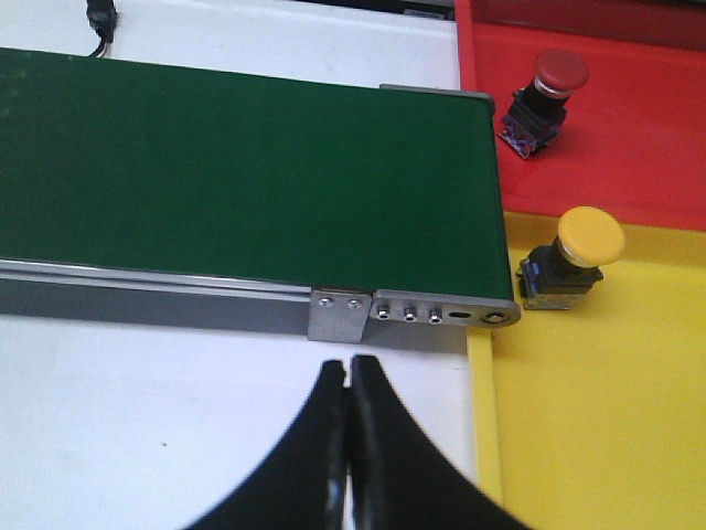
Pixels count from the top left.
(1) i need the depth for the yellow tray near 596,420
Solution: 32.9 centimetres
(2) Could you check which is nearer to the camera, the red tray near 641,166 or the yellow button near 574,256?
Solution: The yellow button
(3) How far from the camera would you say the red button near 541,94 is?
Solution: 38.5 centimetres
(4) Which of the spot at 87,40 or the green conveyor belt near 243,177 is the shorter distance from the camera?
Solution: The green conveyor belt near 243,177
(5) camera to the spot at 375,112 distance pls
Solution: 34.8 centimetres
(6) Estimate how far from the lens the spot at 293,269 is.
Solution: 28.5 centimetres
